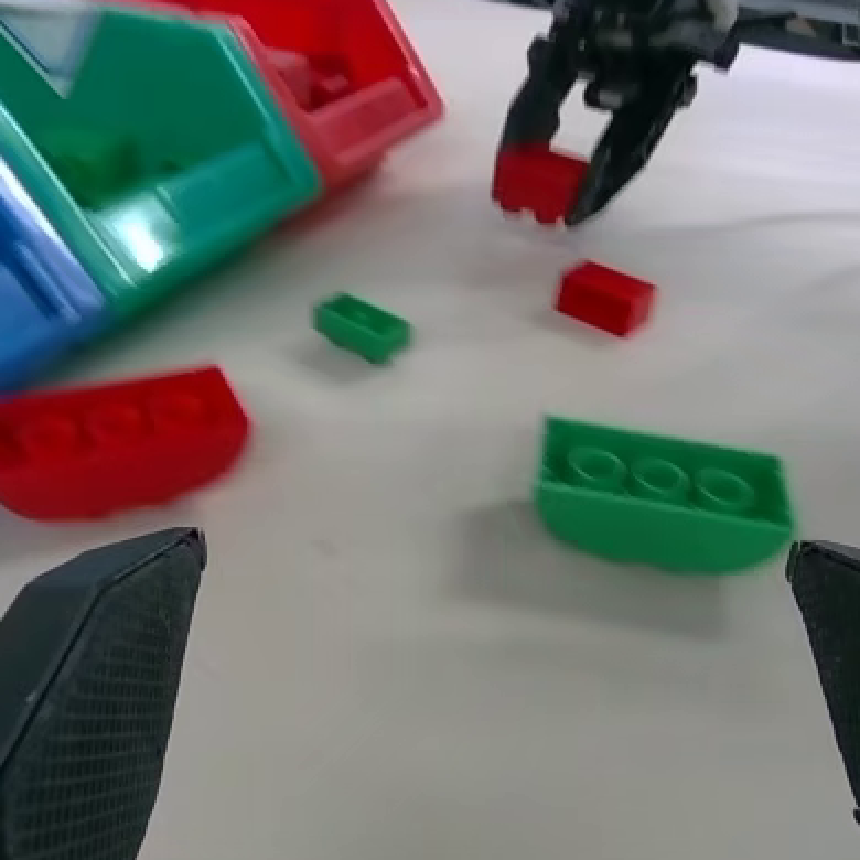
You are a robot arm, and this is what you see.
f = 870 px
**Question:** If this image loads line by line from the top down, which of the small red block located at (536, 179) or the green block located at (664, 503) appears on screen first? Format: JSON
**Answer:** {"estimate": "the small red block"}

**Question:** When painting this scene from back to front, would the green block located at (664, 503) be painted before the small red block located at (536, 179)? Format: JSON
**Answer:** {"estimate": "no"}

